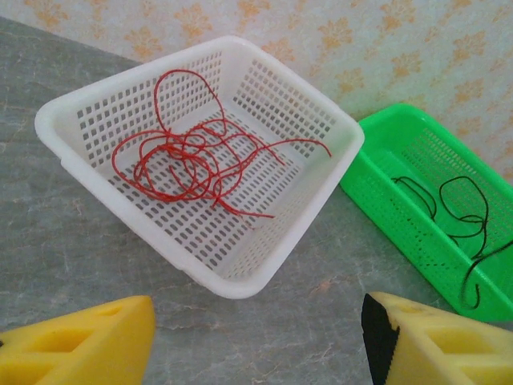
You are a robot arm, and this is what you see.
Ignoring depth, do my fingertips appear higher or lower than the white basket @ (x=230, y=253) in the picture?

The fingertips are lower in the picture.

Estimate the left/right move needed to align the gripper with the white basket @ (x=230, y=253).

I'd say 1.3 in to the left.

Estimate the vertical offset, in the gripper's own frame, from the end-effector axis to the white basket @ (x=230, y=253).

Shift 6.4 in down.

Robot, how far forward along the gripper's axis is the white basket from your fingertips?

I'd say 9.8 in.

